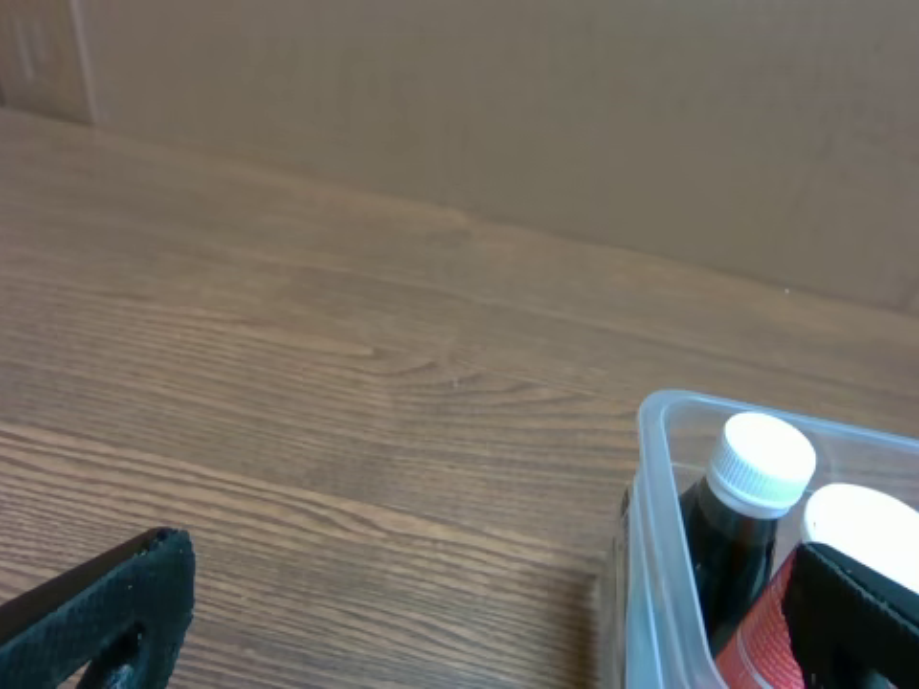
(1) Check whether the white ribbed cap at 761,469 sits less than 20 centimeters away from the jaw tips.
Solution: Yes
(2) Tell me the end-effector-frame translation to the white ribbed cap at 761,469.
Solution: Right: 8.4 centimeters, then down: 4.5 centimeters, then forward: 8.3 centimeters
